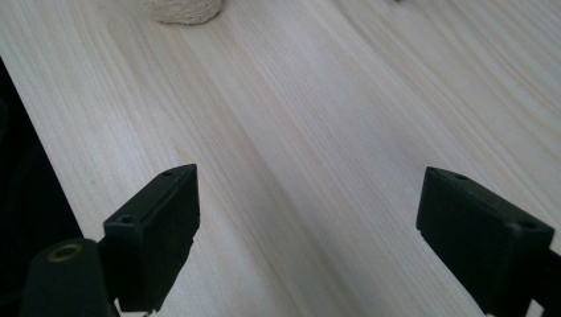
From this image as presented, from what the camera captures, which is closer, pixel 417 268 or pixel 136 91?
pixel 417 268

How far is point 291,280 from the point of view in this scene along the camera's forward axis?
0.490 feet

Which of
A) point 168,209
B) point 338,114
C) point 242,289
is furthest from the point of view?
point 338,114

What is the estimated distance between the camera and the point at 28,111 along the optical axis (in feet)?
0.57

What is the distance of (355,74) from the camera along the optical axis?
17.7 centimetres

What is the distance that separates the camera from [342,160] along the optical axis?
16.4 cm

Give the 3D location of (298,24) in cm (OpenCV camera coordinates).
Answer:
(1.2, -8.7, 18.6)

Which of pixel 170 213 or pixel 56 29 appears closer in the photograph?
pixel 170 213

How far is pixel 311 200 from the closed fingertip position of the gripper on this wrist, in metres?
0.05

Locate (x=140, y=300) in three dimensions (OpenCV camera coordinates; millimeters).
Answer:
(-32, 33, 66)

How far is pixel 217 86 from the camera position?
17.6cm

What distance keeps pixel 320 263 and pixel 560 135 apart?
157 mm

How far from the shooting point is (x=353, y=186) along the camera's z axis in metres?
0.16

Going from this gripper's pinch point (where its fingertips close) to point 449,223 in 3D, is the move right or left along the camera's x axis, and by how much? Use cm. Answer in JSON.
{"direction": "right", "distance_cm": 4.0}

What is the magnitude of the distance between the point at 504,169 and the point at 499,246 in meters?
0.12

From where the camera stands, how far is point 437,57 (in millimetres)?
179

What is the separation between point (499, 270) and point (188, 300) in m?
0.14

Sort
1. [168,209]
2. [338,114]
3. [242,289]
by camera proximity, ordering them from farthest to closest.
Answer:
[338,114]
[242,289]
[168,209]

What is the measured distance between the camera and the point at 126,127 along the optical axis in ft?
0.56

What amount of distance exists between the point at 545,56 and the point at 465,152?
86mm

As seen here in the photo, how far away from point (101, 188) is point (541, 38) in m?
0.28

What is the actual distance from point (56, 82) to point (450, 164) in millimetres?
243

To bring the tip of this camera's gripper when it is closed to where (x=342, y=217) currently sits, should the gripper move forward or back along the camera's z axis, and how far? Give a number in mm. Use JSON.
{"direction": "forward", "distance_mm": 44}

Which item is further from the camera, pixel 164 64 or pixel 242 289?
pixel 164 64

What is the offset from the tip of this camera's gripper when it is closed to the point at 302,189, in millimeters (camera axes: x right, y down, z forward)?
(4, 11, 48)

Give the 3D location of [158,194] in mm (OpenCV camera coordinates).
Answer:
(-32, 10, 75)

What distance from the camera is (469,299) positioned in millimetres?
147
